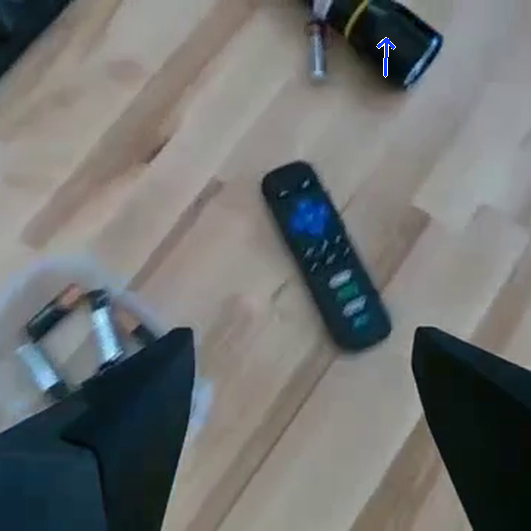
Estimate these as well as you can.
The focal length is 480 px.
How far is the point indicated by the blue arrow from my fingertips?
12.0 in
